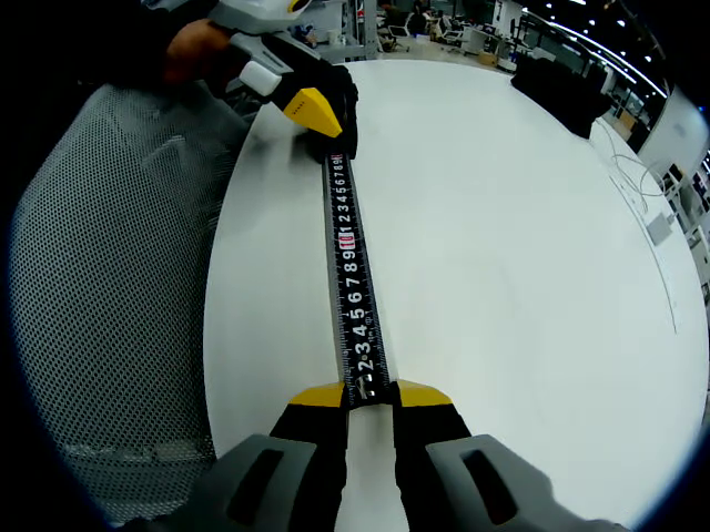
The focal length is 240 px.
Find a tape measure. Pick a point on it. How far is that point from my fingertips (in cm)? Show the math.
Where the fingertips would meet: at (370, 380), depth: about 12.5 cm
Tape measure: at (356, 320), depth: about 12.8 cm
Ahead = object depth - fingertip depth = 12.8 - 12.5 = 0.3 cm
Right of the fingertips: about -0.8 cm
Down from the fingertips: about -3.5 cm
Total distance = sqrt(ahead^2 + right^2 + down^2) = sqrt(0.3^2 + (-0.8)^2 + (-3.5)^2) = 3.6 cm
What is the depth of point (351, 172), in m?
0.185
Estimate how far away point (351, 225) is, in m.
0.160
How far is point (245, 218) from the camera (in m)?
0.183
